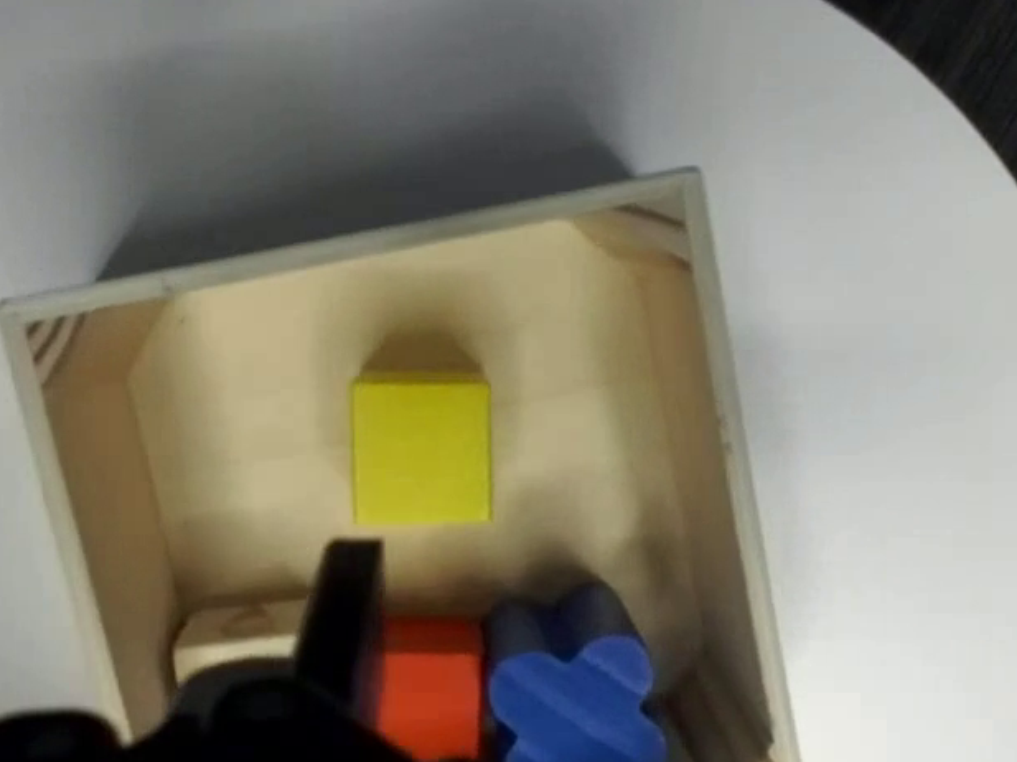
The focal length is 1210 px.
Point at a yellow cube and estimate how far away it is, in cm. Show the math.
Location: (421, 452)
Endpoints: (421, 373), (421, 525)
Size in pixels = 525 − 373 = 152 px
Real size ≈ 3.3 cm
Depth = focal length × real size ÷ size in pixels = 1210 × 3.3 ÷ 152 = 26.3 cm
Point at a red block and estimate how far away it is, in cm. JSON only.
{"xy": [432, 690], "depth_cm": 26.6}
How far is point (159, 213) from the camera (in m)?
0.279
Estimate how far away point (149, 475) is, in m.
0.284
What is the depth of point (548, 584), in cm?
29.6
